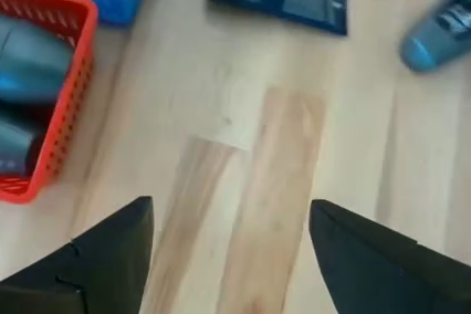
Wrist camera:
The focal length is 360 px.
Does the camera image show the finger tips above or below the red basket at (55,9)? below
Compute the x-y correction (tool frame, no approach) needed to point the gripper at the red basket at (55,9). left: 0.091 m, then up: 0.062 m
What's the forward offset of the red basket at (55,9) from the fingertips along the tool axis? 0.117 m
